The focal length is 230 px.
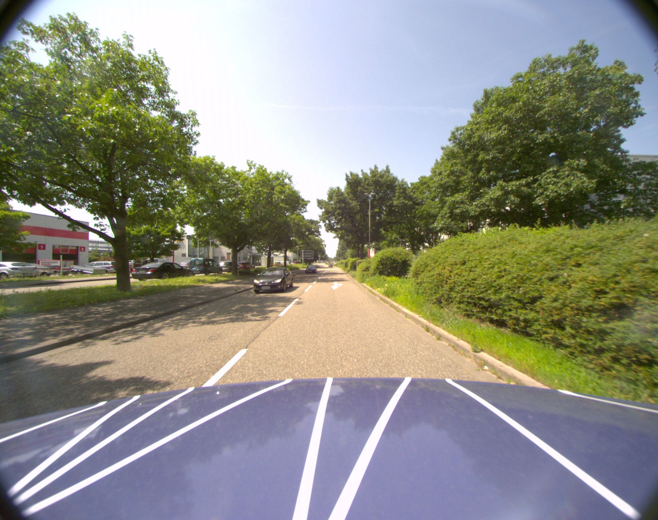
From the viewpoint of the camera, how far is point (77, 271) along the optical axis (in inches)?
856

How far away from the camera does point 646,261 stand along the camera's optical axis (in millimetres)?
2518

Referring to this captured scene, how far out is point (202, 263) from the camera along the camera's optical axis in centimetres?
2197

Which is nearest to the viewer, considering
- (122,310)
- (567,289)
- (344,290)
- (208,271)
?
(567,289)

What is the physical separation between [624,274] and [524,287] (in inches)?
43.4

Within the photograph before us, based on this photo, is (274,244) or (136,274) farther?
(274,244)

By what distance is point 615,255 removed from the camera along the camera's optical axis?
3.00 metres

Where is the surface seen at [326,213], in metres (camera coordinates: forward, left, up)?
(32.66, 0.50, 6.88)

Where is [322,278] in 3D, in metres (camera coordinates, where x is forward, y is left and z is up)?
(24.81, 0.88, -1.66)

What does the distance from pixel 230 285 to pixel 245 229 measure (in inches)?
219

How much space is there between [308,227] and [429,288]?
2355 cm

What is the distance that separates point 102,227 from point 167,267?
705cm

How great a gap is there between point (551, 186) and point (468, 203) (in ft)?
21.4

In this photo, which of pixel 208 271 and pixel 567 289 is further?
pixel 208 271

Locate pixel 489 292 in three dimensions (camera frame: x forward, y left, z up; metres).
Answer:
(4.24, -2.92, -0.56)

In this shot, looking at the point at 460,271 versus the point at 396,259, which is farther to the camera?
the point at 396,259

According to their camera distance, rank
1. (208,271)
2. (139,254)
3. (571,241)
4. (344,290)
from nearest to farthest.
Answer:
(571,241) < (344,290) < (208,271) < (139,254)

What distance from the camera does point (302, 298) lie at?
10.8m

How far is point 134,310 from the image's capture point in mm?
7811

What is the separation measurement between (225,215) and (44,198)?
28.8ft

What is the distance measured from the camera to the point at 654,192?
45.5ft

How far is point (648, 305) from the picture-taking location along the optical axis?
2.20 meters

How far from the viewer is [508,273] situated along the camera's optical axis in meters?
4.10
